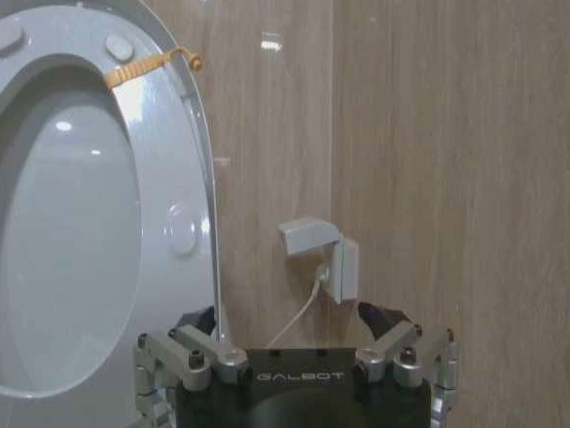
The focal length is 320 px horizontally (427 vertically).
Where along the depth axis is the raised toilet lid at [62, 224], counting from the camera? (Unit: inches) A rough figure will do. Tell me briefly.

Approximately 15 inches.

how far is it the raised toilet lid at [62, 224] to pixel [135, 326]
(Unit: inches) A rough figure will do. Tell me briefly.

My estimate is 6 inches.

ok so pixel [339, 79] and pixel [477, 245], which one is further away from the camera in this shot
Tell me briefly.

Probably pixel [339, 79].

Is pixel [135, 326] or is pixel [439, 265] the farther one from the camera? Tell me briefly.

Pixel [439, 265] is deeper.

Compute the depth of pixel [40, 95] in camera coordinates. (Unit: inches) A rough figure will do. Tell me briefly.

15 inches.

How far is pixel [339, 79] to pixel [43, 122]? (Unit: inches) A rough figure will do. Tell me briefly.

Best guess: 24 inches.

Taking depth into account, what's the distance between pixel [522, 407] and pixel [477, 245]? (Unit: inches) A rough figure will do. Tell me briefly.

approx 6 inches

please estimate depth for pixel [43, 122]
(Unit: inches) A rough figure will do. Tell me briefly.

Maybe 15 inches.

